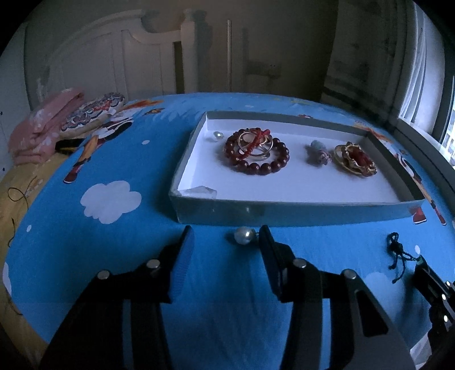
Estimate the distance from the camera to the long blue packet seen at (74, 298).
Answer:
Not in frame
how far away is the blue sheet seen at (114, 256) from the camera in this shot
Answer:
Around 11.1 cm
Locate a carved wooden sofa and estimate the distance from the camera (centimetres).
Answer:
Not found
